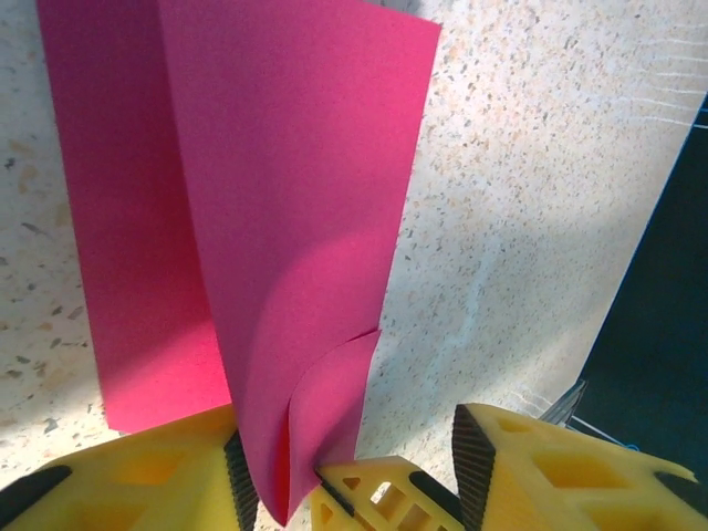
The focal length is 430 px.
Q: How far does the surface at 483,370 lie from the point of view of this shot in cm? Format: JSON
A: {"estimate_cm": 28.2}
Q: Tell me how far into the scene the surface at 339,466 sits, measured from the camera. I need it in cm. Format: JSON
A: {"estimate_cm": 16.3}
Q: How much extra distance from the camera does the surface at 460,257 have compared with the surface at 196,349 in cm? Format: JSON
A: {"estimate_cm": 9.0}
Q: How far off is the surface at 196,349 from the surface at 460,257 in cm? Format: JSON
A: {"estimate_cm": 12.8}
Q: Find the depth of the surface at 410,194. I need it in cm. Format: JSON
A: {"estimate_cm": 15.1}
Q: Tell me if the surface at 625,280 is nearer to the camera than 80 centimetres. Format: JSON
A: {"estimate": true}
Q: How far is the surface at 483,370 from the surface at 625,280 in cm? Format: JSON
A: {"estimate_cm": 42.6}
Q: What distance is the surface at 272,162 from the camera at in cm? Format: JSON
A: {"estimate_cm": 9.9}
